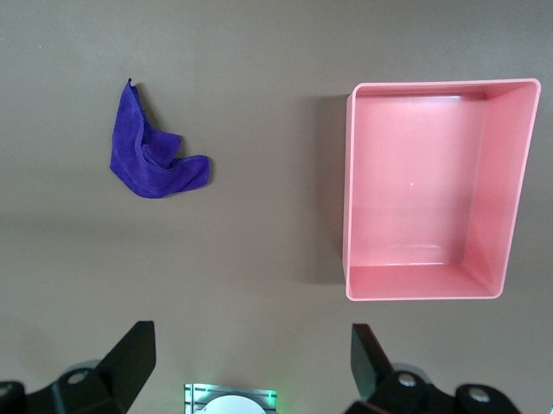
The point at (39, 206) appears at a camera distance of 60 cm.
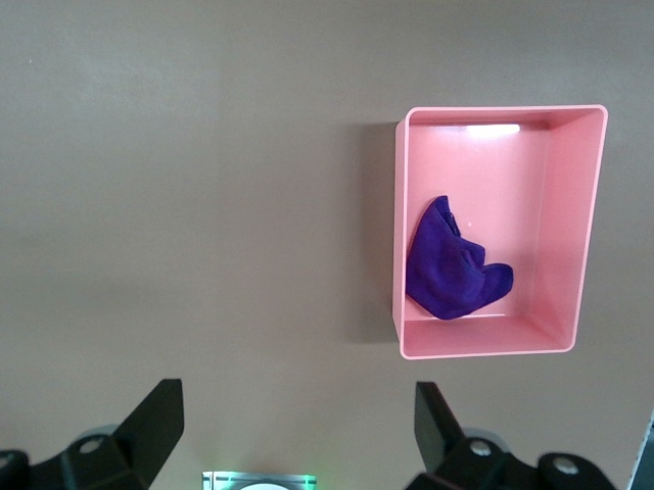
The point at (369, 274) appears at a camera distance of 60 cm.
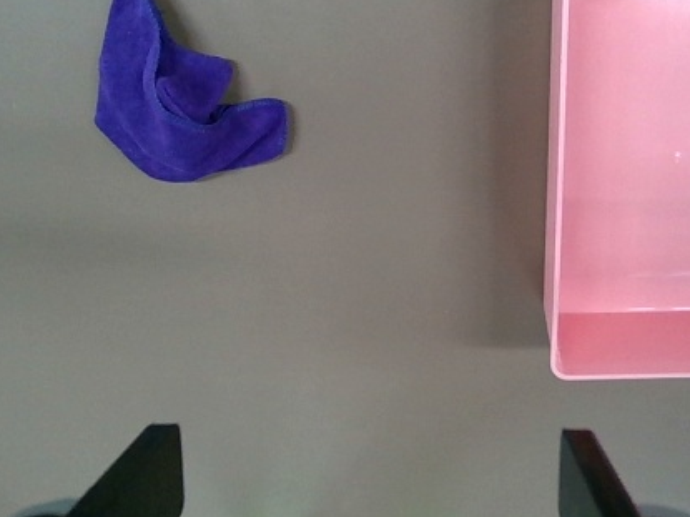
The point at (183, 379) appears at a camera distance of 68 cm.
